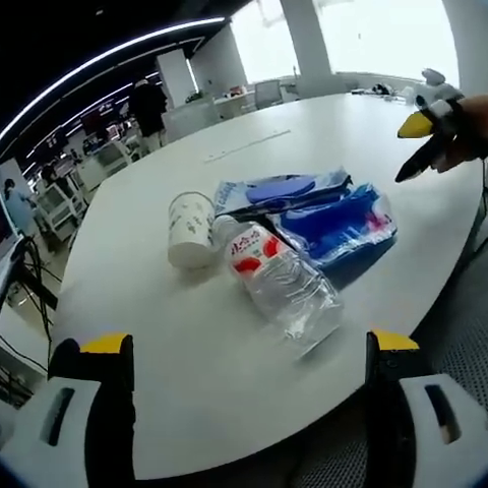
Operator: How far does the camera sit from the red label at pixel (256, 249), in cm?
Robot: About 18.5 centimetres
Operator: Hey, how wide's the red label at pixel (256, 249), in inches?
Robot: About 1.7 inches
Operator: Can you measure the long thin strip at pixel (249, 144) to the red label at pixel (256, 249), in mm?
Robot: About 495 millimetres
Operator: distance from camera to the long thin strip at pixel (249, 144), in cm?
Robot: About 58.6 centimetres
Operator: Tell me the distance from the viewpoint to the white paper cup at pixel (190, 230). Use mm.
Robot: About 236 millimetres
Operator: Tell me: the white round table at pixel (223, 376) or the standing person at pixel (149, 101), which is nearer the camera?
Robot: The white round table
